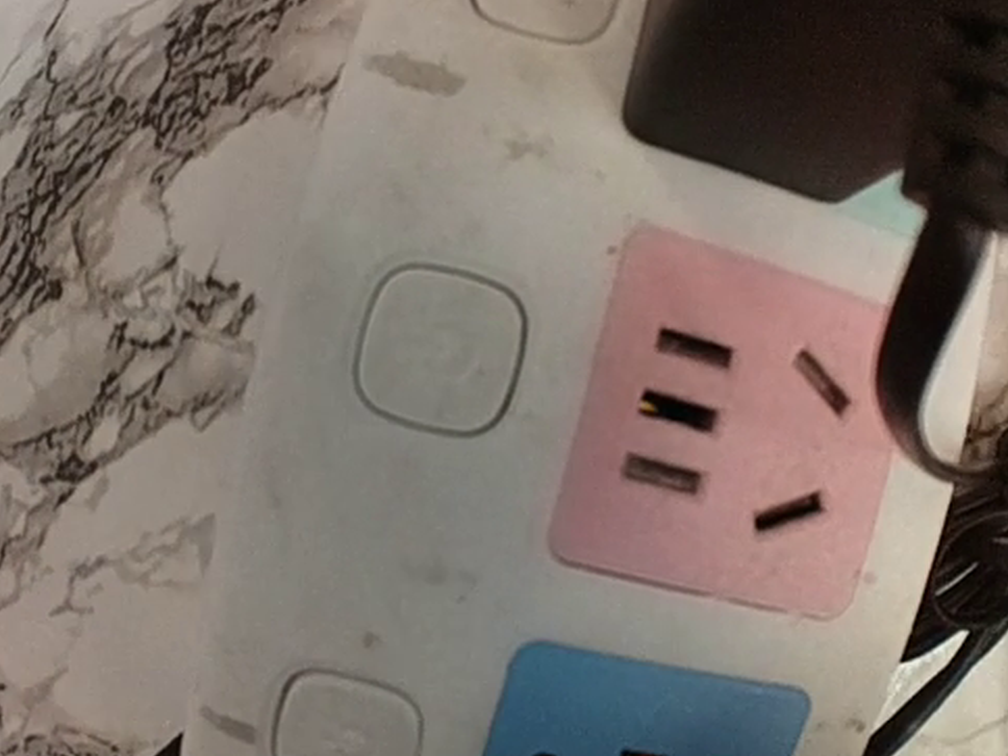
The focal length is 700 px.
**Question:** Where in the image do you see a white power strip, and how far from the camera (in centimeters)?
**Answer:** [365, 577], 6.5 cm

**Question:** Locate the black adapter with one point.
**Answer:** [800, 34]

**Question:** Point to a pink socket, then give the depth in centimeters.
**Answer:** [721, 425], 6.5 cm

